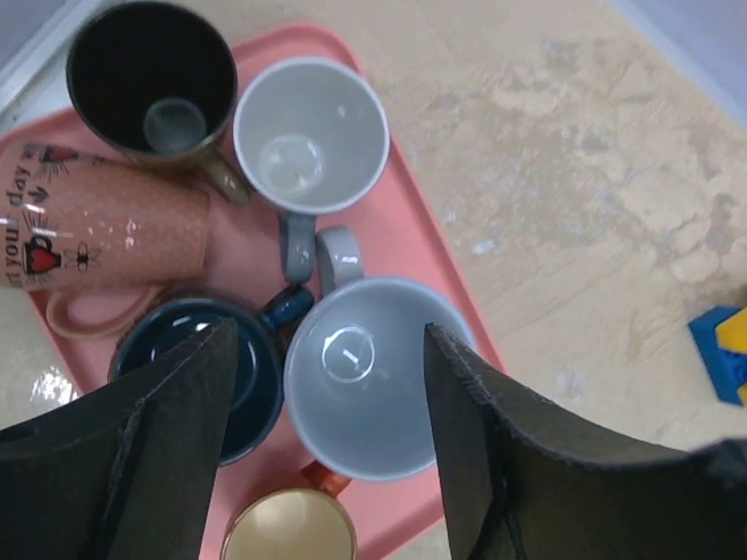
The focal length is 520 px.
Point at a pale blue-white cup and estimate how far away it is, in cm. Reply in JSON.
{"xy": [354, 364], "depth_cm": 29.1}
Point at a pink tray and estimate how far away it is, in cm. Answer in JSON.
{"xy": [398, 232], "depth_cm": 32.3}
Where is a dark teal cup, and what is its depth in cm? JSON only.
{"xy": [183, 315], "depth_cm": 24.0}
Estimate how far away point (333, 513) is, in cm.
25.1
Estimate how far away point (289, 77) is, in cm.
23.0
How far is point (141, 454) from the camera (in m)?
0.079
